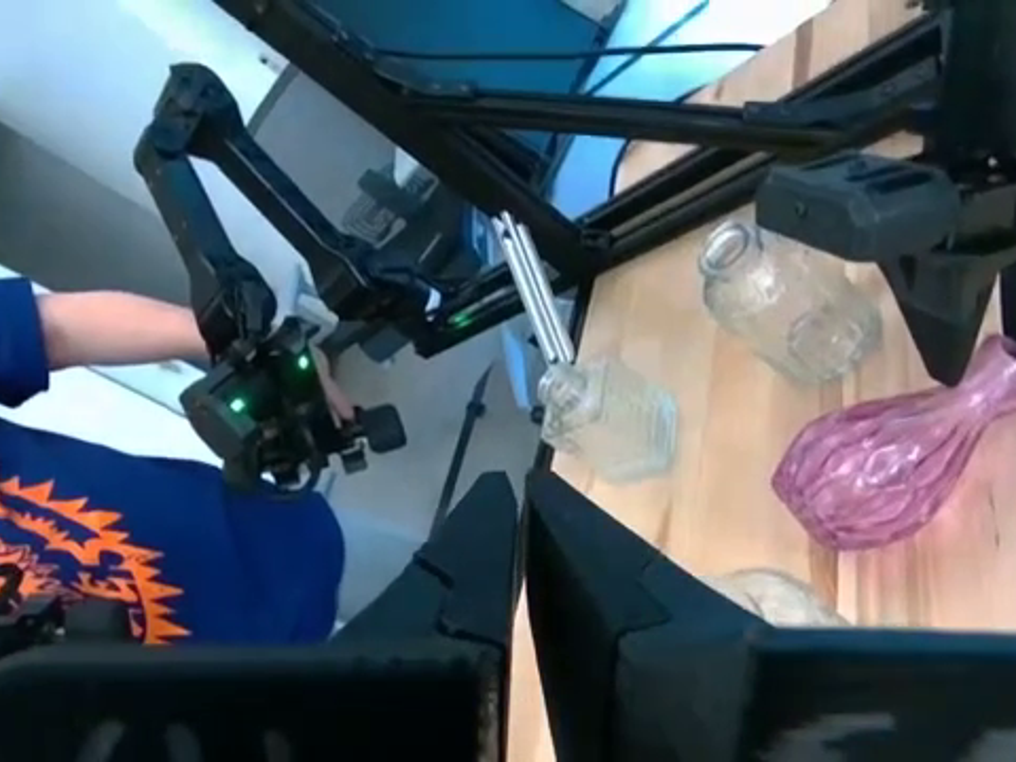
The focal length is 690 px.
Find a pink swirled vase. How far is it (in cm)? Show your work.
Pixel: (877, 456)
Edge pixels: (806, 529), (1013, 341)
Apparent span = √((1013 - 806)² + (529 - 341)²) = 280 px
True span ≈ 11.4 cm
Distance = focal length · true span / apparent span = 690 · 11.4 / 280 = 28.1 cm
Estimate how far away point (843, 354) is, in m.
0.367
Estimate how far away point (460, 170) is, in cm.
56.6
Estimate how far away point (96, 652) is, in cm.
3.6
